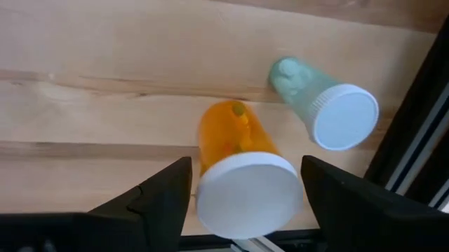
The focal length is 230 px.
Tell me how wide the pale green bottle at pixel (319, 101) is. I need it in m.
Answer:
around 0.024m
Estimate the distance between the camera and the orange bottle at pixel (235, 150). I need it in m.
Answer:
around 0.092m
